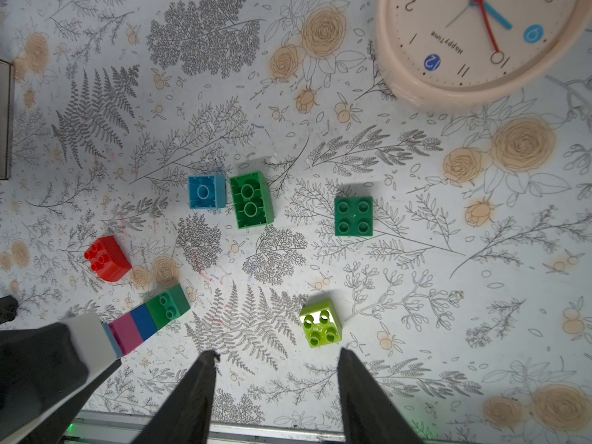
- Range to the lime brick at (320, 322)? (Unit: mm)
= 232
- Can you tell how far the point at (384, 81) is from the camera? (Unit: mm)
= 219
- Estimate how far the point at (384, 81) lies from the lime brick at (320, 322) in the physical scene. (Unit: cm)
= 20.5
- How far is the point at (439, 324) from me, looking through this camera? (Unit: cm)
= 23.4
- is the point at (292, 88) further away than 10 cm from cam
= yep
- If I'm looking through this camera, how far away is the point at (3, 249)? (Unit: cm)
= 34.9
